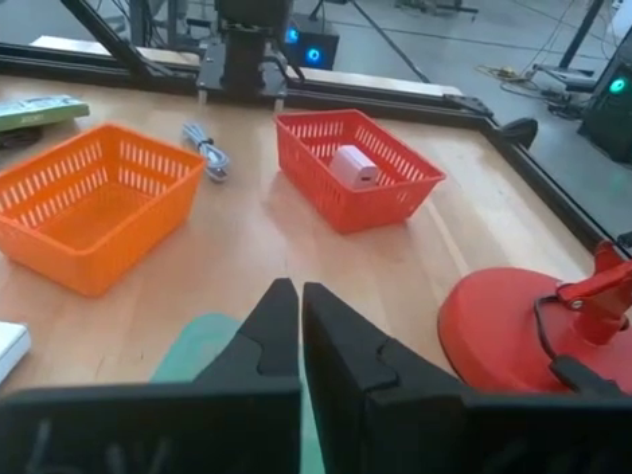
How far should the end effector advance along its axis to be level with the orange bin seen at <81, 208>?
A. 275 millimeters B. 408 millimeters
A
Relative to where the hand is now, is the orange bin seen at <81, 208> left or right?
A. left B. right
A
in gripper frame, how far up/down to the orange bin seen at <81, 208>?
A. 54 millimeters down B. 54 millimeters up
A
